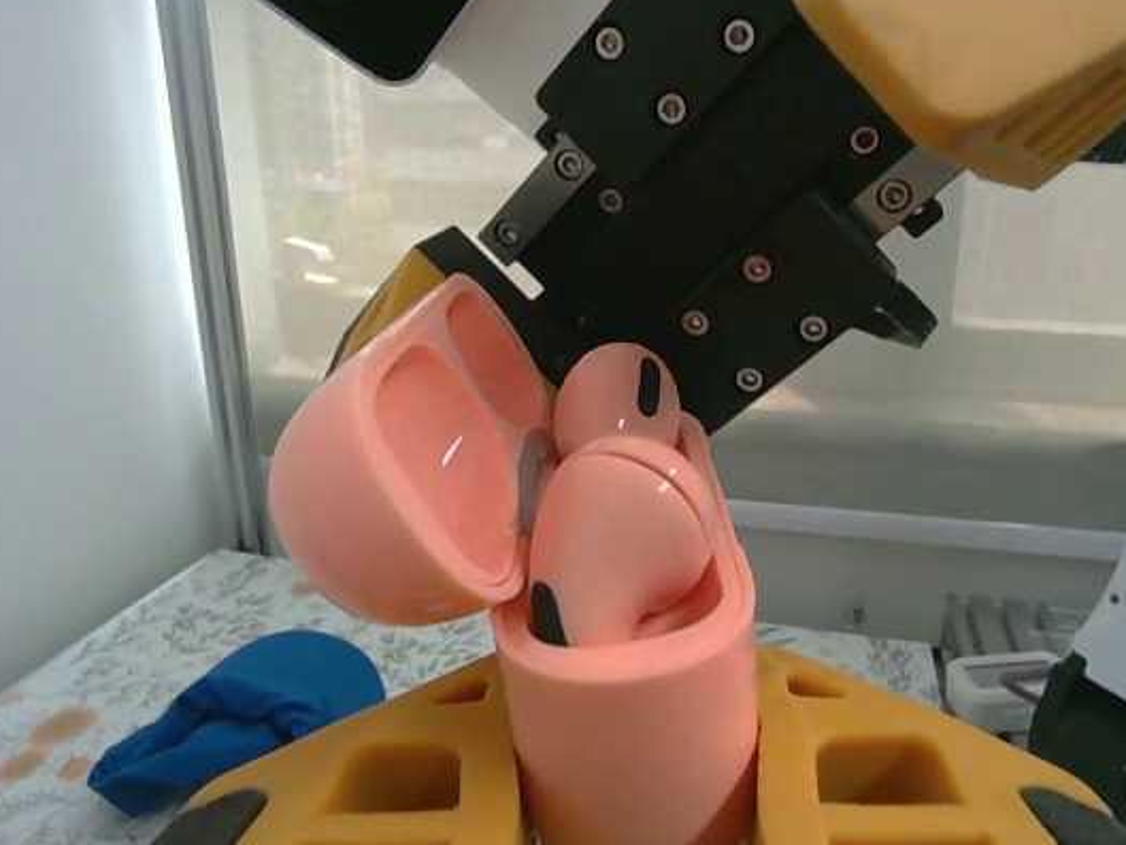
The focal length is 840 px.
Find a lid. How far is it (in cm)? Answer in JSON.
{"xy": [403, 486], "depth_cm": 5.7}
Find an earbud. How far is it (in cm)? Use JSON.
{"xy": [624, 533], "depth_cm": 6.3}
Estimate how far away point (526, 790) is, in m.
0.068
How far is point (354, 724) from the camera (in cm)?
7.5
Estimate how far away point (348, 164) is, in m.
0.820
